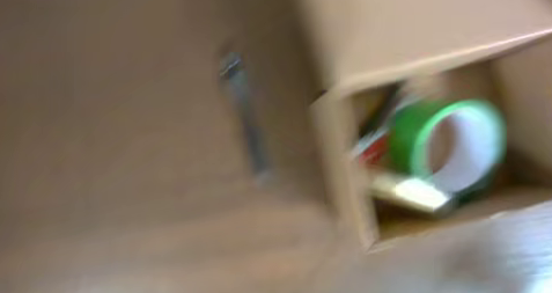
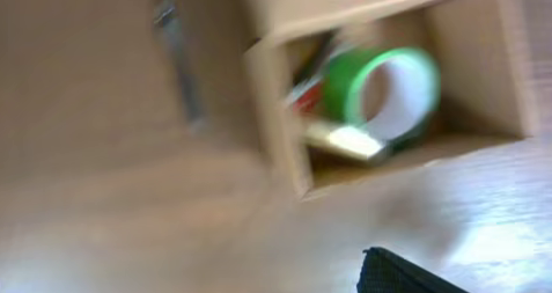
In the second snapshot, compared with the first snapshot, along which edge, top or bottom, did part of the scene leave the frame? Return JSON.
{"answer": "top"}
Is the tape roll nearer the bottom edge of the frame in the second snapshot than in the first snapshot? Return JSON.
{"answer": "no"}
